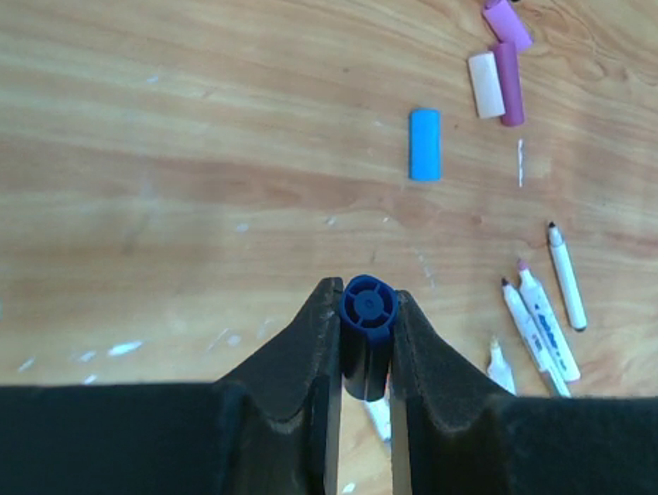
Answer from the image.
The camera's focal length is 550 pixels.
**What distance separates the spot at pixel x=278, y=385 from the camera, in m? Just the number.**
0.083

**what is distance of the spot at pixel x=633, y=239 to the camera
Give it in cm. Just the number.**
40.0

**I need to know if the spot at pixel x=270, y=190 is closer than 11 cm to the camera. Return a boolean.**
False

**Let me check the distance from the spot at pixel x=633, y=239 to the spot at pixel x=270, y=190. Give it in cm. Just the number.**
32.1

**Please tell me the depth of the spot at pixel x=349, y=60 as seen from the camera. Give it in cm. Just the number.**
21.5

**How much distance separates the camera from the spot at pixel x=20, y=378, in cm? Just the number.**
16.1

